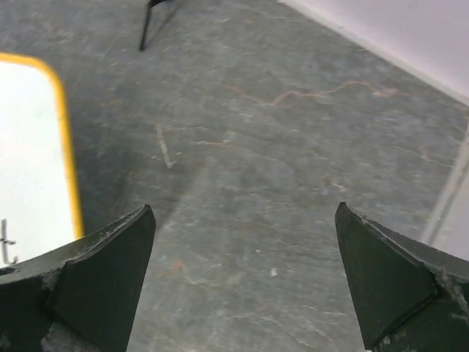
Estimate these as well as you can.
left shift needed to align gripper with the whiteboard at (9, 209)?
yes
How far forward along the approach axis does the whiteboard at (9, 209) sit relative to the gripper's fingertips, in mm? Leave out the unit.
92
